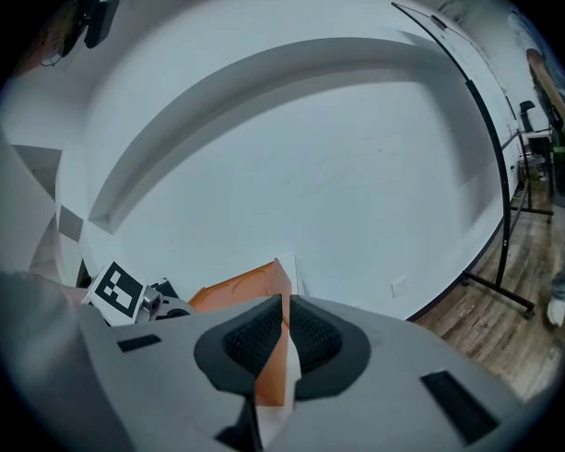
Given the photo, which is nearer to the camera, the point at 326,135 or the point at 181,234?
the point at 326,135

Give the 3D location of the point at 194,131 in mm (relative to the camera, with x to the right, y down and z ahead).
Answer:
(-339, -359, 417)

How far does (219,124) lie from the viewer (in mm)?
414

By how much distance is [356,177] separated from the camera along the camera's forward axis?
0.435 m

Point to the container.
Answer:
[242,288]

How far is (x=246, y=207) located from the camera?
461 mm

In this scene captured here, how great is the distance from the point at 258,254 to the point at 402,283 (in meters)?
0.680

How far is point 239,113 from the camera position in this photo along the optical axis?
1.332 feet

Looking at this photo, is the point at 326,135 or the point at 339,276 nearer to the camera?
the point at 326,135

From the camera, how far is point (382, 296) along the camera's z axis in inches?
20.48

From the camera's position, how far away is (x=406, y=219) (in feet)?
1.489

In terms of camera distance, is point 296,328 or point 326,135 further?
point 326,135

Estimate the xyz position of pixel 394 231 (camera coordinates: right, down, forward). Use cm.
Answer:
(44.5, 2.5, 46.5)

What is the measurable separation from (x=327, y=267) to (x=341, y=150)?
42.4cm

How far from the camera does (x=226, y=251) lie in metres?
0.489

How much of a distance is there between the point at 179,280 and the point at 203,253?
0.221 metres

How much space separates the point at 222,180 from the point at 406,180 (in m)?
0.707

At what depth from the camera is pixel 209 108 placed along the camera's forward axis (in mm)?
374
